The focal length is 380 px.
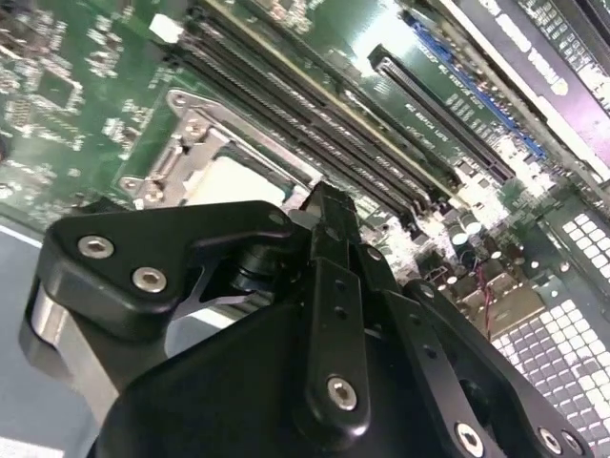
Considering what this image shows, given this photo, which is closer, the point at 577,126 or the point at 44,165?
the point at 577,126

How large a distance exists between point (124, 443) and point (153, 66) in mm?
155

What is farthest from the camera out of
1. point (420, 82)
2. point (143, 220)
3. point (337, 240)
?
point (420, 82)

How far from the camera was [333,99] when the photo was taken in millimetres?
170

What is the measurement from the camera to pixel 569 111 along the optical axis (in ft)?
0.337

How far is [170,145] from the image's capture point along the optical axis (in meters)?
0.181

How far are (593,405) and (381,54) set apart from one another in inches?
7.11

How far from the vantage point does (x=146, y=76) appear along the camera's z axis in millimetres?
165

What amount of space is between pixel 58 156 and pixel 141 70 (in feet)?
0.221

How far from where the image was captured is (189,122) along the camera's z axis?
0.174 meters

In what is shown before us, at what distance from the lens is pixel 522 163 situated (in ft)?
0.630

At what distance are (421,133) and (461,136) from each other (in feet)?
0.060

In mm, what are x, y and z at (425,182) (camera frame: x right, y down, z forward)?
(64, -23, 197)

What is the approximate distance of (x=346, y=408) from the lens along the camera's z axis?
62mm

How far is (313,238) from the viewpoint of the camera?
119 millimetres

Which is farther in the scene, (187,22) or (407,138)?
(407,138)

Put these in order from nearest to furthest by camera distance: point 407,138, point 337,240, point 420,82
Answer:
point 337,240
point 420,82
point 407,138

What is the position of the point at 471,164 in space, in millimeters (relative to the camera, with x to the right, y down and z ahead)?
(85, -31, 191)

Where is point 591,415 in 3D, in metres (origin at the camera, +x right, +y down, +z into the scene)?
(0.128, 0.084, 0.166)

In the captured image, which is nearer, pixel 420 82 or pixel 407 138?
pixel 420 82

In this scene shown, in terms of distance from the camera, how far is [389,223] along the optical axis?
0.707 ft

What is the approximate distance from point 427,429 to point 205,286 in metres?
0.065

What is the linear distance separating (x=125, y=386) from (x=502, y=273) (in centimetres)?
21.4
